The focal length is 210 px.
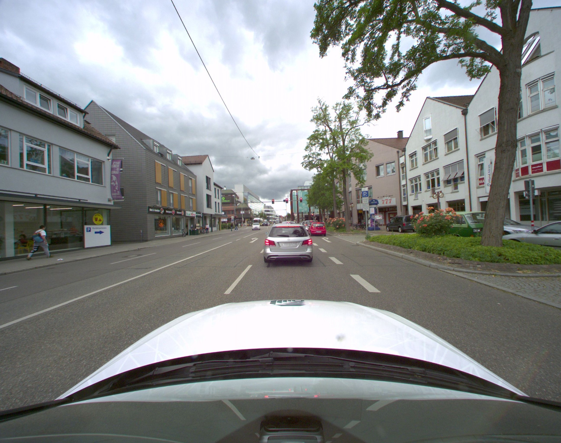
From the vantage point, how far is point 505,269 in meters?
5.66

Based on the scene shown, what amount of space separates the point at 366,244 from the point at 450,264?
6.07m

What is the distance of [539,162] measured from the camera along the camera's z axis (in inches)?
564

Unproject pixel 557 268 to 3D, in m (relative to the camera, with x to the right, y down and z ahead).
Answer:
(7.31, 1.29, 5.61)

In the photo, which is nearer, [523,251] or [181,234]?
[523,251]

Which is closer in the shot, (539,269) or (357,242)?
(539,269)

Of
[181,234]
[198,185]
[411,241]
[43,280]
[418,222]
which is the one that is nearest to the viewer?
[43,280]

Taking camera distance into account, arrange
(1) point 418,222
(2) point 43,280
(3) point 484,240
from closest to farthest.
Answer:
(2) point 43,280 → (3) point 484,240 → (1) point 418,222

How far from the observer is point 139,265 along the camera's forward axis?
7.99m

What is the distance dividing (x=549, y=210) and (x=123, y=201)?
3724cm

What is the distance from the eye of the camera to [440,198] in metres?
21.4

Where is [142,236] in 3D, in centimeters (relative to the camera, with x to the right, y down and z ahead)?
(-1380, 153, 2039)

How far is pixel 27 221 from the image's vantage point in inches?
572

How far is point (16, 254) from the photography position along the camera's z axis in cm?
1104

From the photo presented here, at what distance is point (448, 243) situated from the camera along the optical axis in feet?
25.3

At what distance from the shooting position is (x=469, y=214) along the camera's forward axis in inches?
443

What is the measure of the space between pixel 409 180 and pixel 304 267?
29503 millimetres

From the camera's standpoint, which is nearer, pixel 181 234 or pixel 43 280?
pixel 43 280

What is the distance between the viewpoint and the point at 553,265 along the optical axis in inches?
226

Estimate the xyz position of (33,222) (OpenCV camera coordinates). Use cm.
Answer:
(-1782, 17, 1489)

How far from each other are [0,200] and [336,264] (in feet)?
53.0

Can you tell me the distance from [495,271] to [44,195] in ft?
63.9

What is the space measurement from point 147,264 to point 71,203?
926 cm
